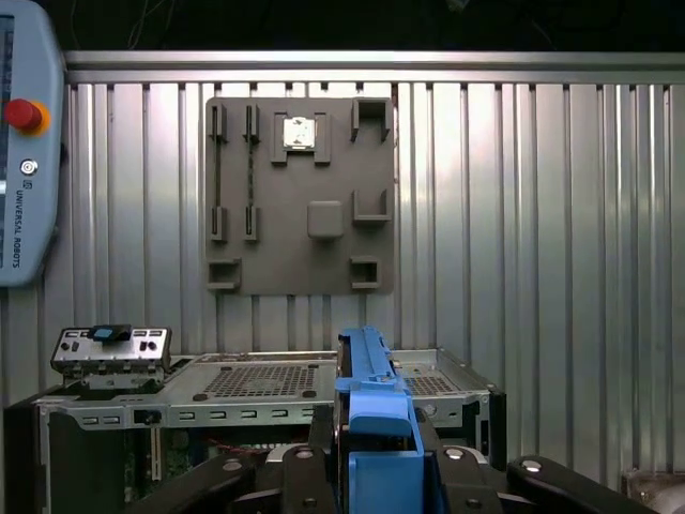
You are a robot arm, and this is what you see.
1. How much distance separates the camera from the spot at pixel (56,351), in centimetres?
33.7
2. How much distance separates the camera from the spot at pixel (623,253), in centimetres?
48.8
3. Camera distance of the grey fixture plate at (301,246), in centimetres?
46.9
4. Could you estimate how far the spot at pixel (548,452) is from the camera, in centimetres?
48.5
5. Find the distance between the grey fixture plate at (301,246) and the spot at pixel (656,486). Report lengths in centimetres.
48.8
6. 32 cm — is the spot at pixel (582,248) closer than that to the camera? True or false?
False.
